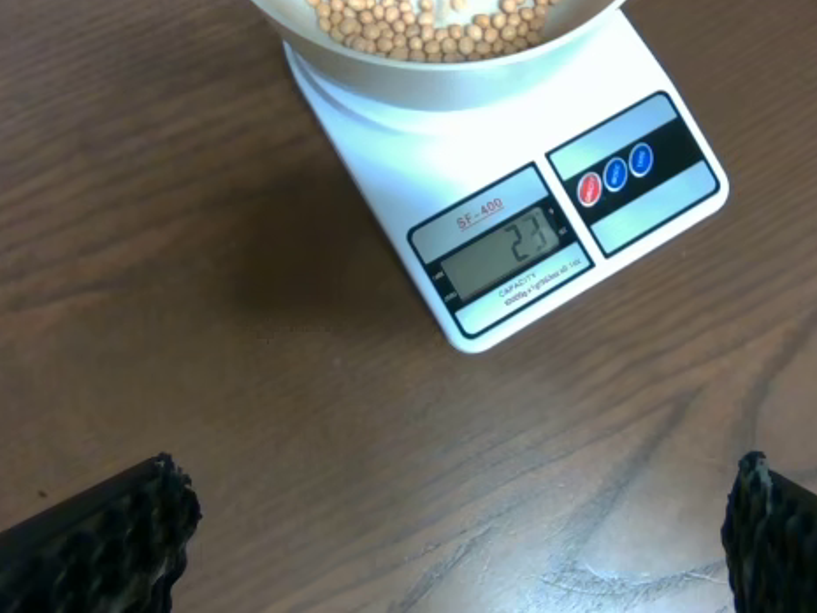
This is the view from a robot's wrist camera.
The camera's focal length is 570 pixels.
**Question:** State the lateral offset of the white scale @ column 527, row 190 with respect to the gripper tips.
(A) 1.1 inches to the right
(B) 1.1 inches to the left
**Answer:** A

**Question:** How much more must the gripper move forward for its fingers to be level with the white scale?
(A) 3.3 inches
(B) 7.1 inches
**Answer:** B

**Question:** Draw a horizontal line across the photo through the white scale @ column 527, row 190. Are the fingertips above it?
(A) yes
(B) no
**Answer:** B

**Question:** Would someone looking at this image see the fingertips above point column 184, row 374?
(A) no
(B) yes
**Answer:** A

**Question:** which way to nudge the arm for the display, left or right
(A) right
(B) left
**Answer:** A

